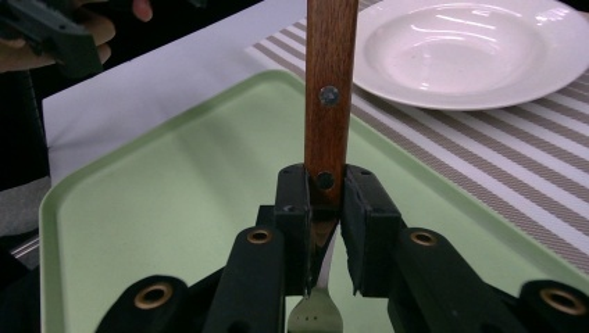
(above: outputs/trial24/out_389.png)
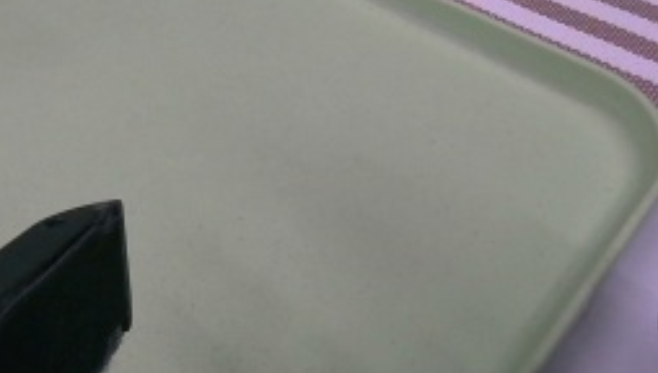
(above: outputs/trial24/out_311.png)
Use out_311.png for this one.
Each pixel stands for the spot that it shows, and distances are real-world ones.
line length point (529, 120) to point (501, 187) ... 3.0 centimetres
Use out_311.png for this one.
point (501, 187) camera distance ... 16.2 centimetres
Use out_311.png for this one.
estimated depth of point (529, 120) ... 17.7 centimetres
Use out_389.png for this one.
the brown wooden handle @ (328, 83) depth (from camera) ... 7.7 centimetres
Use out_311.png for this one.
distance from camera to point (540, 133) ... 17.4 centimetres
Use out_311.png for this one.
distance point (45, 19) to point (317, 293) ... 16.8 centimetres
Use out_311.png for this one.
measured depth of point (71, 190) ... 17.1 centimetres
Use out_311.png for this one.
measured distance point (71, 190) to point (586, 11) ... 19.7 centimetres
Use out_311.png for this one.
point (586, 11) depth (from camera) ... 21.6 centimetres
